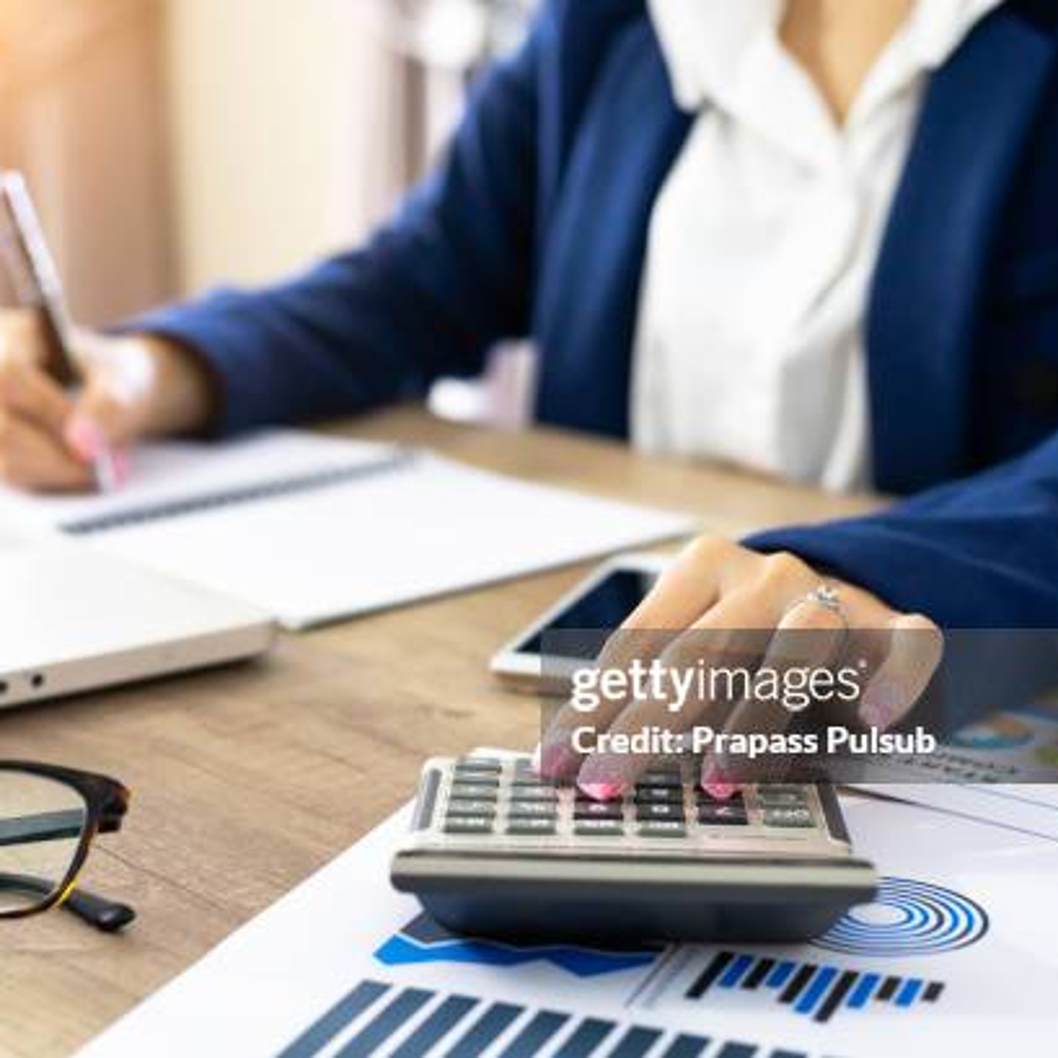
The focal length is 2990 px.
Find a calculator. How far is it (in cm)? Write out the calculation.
Position in the image: (624, 860)
Edges: (402, 844), (873, 870)
Size in the image = sqrt((873 - 402)^2 + (870 - 844)^2) = 472 px
Actual size ≈ 14.0 cm
Distance = focal length * actual size / size in the image = 2990 * 14.0 / 472 = 88.7 cm
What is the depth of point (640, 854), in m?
0.884
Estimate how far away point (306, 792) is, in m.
1.030
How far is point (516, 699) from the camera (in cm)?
112.9
